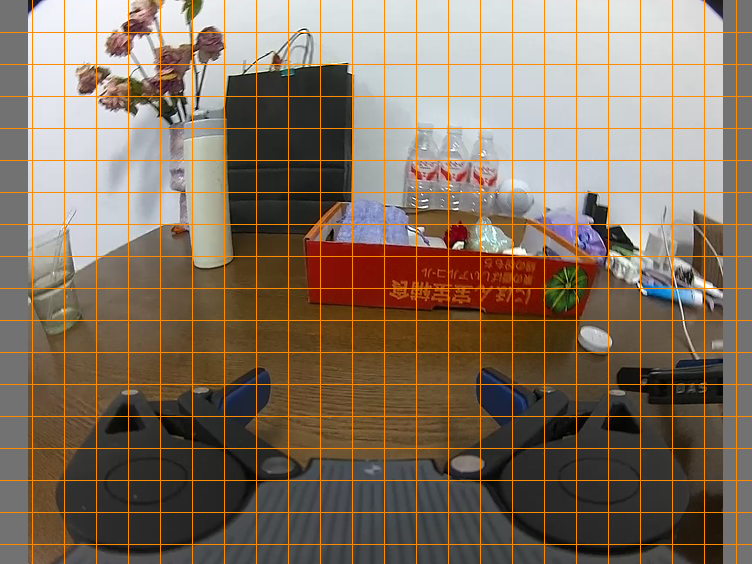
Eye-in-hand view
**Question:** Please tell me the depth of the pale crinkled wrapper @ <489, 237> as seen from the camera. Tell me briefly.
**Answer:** Looks like 443 mm.

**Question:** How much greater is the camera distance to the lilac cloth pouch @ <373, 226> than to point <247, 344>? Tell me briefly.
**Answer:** Around 125 mm deeper.

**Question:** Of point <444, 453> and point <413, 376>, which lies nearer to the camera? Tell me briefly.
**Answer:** Should be point <444, 453>.

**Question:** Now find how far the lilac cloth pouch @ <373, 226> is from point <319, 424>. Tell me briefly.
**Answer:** Around 260 mm, point to point.

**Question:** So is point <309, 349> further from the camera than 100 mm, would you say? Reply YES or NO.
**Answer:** YES

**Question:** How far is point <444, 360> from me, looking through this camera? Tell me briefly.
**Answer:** It's about 261 mm away.

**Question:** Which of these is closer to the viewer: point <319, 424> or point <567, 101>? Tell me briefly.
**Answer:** Point <319, 424> is the nearer one.

